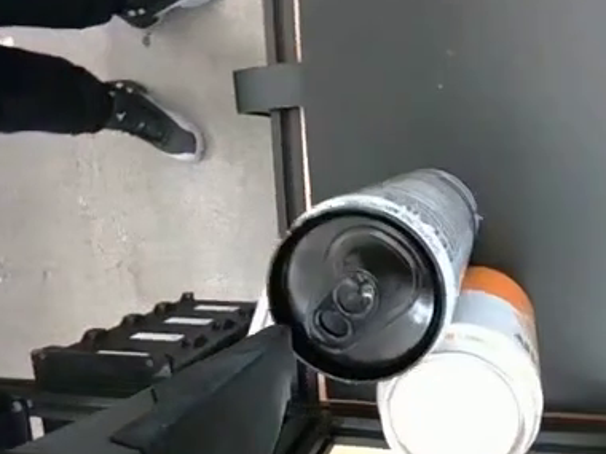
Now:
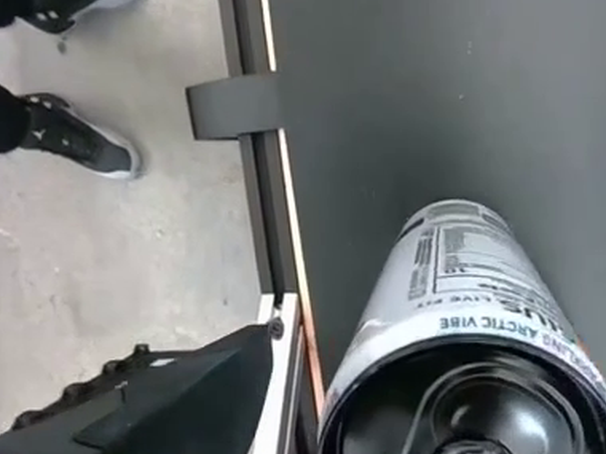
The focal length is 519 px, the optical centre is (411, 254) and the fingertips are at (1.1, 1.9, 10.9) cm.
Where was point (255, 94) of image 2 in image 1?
[285, 79]
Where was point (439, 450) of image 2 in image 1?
[340, 279]
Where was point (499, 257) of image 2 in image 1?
[420, 190]
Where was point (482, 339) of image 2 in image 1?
[368, 209]
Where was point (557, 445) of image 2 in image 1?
[407, 284]
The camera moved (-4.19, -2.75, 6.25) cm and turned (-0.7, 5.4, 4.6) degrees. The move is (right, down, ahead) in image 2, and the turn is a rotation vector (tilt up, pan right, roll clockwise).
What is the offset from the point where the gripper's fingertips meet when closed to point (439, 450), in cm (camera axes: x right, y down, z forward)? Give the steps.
Same point in image 1: (340, 279)
Lens distortion: small
Corrected for the turn = (340, 279) rotated by (0.7, -5.4, -4.6) degrees = (292, 281)
Disparity in y = 281 - 450 = -169 px
Pixels from centre = 281 - 254 = 27 px
Depth = (focal length * move down - pixels from centre * move ahead) / disparity = (519 * (-2.75) - 27 * 6.25) / (-169) = (-1427.25 - 168.75) / (-169) = -1596 / (-169) = 9.4 cm
Right of the camera = (x - centre x) * depth / focal length = (439 - 411) * 9.4 / 519 = 0.5 cm
Down from the camera = (y - centre y) * depth / focal length = (450 - 254) * 9.4 / 519 = 3.5 cm
Offset = (right, down, depth) - fingertips = (0.5, 3.5, 9.4) - (1.1, 1.9, 10.9) = (-0.6, 1.6, -1.5) cm
Between the fingers? maybe
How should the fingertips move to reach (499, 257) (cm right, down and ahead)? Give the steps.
Same point in image 1: (420, 190)
Lens distortion: small
Corrected for the turn = (420, 190) rotated by (0.7, -5.4, -4.6) degrees = (366, 185)
Disparity in x = 366 - 499 = -133 px
Pixels from centre = 366 - 411 = -45 px
Depth = (focal length * move right - pixels from centre * move ahead) / disparity = (519 * (-4.19) - (-45) * 6.25) / (-133) = (-2174.61 - (-281.25)) / (-133) = -1893.36 / (-133) = 14.2 cm
Right of the camera = (x - centre x) * depth / focal length = (499 - 411) * 14.2 / 519 = 2.4 cm
Down from the camera = (y - centre y) * depth / focal length = (257 - 254) * 14.2 / 519 = 0.1 cm
Offset = (right, down, depth) - fingertips = (2.4, 0.1, 14.2) - (1.1, 1.9, 10.9) = (1.3, -1.8, 3.3) cm
Between the fingers? no
